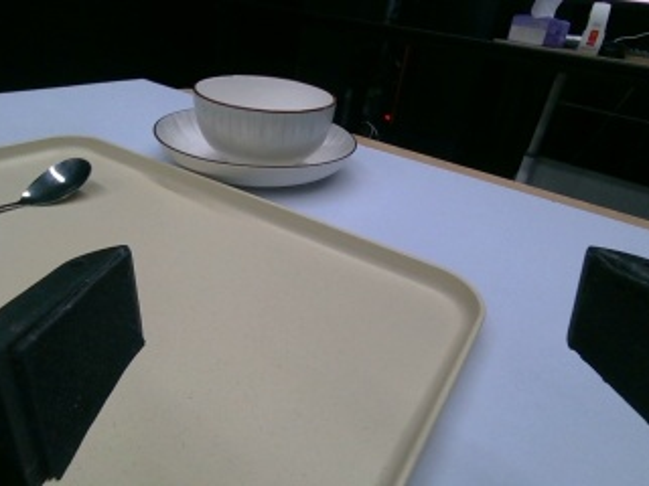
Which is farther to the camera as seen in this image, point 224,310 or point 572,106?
point 572,106

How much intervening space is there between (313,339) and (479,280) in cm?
12.5

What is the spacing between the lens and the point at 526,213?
37.8cm

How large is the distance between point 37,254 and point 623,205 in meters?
1.806

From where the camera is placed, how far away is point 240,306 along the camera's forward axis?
224mm

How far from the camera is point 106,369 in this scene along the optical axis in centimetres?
7.6

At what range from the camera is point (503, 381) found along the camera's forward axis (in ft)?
0.676

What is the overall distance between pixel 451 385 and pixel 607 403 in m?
0.081

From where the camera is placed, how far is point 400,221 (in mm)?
336

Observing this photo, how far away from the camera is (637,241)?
357mm

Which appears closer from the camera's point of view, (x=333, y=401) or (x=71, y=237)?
(x=333, y=401)

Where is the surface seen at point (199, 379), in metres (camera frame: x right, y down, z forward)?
(-0.052, 0.057, 0.181)

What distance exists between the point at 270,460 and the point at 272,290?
0.099 m

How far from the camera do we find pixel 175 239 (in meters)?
0.271

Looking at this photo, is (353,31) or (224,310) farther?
(353,31)

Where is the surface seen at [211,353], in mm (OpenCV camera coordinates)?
(-50, 49, 194)

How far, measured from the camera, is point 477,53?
44.92 inches
